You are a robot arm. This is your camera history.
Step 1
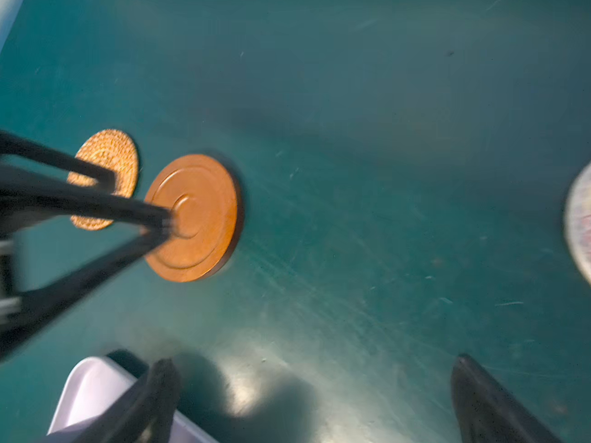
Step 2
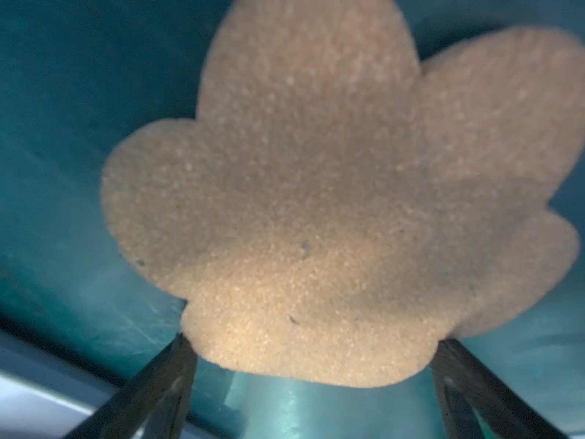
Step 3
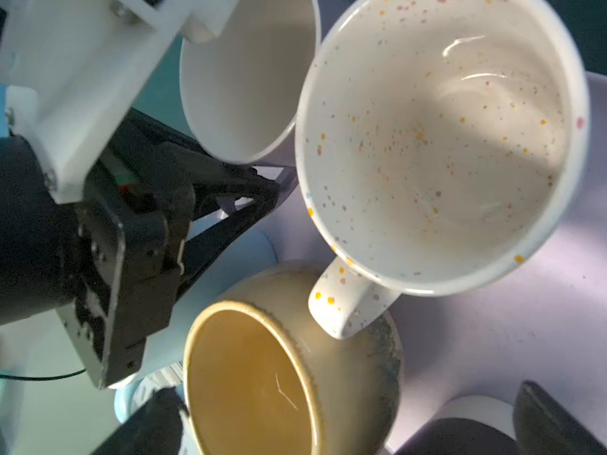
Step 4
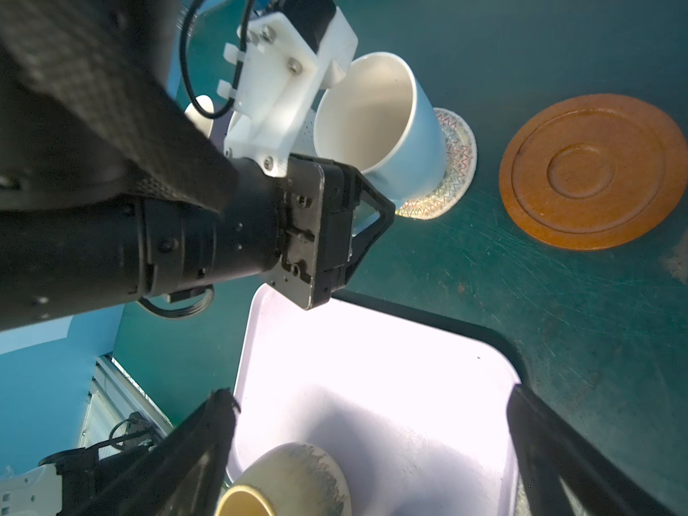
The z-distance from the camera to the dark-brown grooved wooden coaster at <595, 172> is 19cm.
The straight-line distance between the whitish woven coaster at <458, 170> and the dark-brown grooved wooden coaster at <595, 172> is 10cm.
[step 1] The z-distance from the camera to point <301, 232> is 25cm.
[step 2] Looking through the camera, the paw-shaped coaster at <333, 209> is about 6cm away.
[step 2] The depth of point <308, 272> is 7cm.
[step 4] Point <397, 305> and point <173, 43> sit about 25cm from each other.
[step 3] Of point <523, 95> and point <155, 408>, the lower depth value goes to point <155, 408>.
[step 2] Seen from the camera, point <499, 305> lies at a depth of 8cm.
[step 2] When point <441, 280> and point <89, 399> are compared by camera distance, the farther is point <89, 399>.
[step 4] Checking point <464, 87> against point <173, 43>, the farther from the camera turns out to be point <464, 87>.
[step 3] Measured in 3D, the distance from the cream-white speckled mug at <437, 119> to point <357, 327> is 11cm.
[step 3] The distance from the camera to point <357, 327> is 15cm.
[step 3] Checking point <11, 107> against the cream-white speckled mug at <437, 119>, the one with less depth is point <11, 107>.
